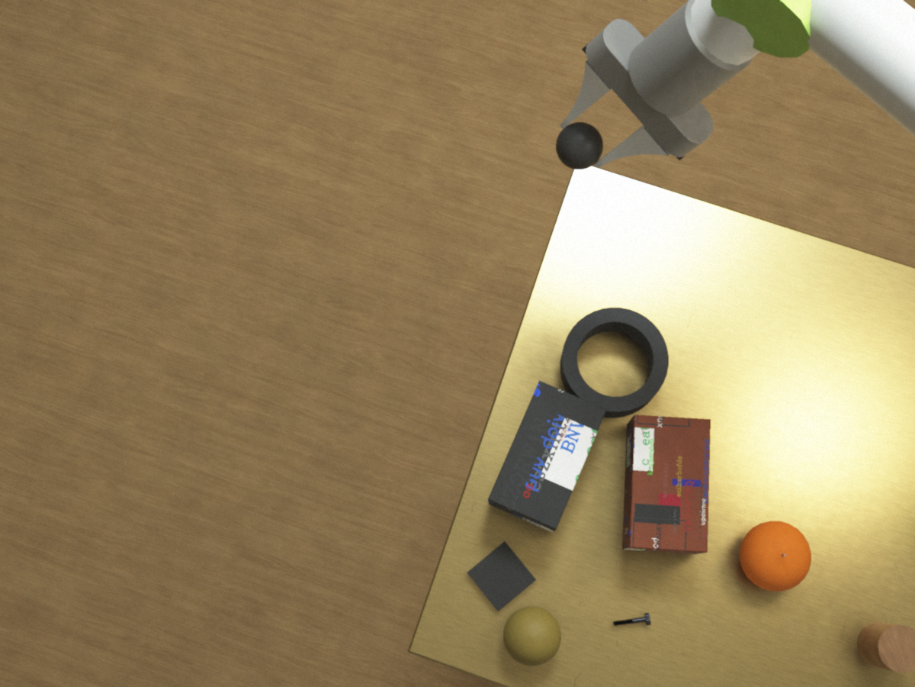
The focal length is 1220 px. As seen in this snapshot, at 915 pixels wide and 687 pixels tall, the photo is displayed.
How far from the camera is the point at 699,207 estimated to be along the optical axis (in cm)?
129.8

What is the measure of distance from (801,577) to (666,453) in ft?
0.576

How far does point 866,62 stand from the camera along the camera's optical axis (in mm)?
774

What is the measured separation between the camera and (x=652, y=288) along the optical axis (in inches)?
50.53

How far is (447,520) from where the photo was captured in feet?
7.093

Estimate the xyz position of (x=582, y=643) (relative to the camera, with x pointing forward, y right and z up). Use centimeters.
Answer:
(121.7, 12.5, -29.8)

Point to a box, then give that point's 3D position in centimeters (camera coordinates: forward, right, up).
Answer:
(547, 456), at (117.7, 8.6, -10.9)

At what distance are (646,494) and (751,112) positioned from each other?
1309 mm

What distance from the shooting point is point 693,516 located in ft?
3.815

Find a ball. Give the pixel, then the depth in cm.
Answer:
(579, 146), 101.2 cm

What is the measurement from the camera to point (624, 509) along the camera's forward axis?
4.024ft

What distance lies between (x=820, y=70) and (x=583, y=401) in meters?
1.366

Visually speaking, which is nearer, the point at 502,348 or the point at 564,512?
the point at 564,512

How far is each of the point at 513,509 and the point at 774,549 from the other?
252mm

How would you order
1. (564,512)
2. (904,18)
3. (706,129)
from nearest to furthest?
1. (904,18)
2. (706,129)
3. (564,512)

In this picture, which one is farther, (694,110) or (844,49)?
(694,110)

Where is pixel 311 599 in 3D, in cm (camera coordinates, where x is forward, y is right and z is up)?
(214.4, -25.6, -44.8)

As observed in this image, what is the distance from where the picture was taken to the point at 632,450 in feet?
3.880

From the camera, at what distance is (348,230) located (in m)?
2.270
